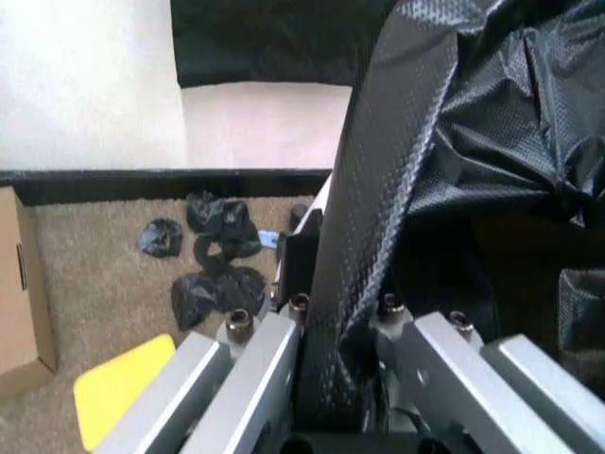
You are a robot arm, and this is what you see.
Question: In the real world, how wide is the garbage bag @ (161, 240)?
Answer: ~2.4 inches.

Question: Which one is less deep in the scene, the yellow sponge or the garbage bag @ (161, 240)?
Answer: The yellow sponge.

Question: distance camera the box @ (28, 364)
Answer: ~12.8 inches.

